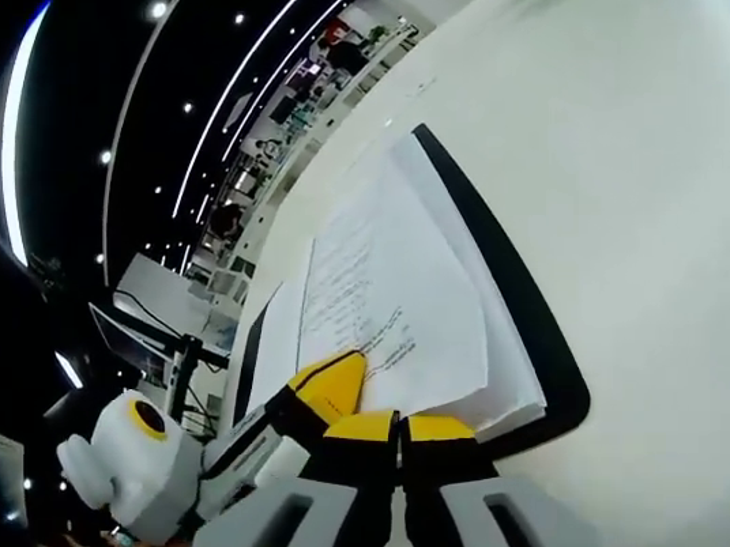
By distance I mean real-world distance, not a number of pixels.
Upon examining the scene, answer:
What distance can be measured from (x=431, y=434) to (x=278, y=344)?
274mm

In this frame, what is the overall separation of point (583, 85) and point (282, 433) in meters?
0.274

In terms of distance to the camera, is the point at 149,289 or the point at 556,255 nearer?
the point at 556,255

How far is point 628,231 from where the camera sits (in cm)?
7.6

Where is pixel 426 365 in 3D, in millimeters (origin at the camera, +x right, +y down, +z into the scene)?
(27, 40, 120)

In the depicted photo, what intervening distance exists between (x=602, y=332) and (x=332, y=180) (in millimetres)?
504

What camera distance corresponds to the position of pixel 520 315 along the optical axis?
104mm

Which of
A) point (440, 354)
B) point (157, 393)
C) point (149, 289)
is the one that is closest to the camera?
point (440, 354)

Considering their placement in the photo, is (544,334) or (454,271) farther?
(454,271)

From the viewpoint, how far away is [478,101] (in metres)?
0.217

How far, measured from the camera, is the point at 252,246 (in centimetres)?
280.7

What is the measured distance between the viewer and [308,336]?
0.255m

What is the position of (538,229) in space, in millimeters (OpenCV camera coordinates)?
(80, -22, 116)

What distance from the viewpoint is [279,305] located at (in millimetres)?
405

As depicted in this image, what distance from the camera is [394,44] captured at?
1.839m

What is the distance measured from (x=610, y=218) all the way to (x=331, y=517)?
0.457 ft

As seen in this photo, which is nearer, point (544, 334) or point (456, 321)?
point (544, 334)

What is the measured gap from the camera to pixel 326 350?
212mm

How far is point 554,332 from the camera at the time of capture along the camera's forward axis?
0.088 metres

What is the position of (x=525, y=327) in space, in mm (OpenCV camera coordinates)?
(63, 21, 100)

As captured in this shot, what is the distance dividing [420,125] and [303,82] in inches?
197.56

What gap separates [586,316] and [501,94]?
0.674ft

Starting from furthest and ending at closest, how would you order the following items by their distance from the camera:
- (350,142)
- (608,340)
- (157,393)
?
(157,393)
(350,142)
(608,340)
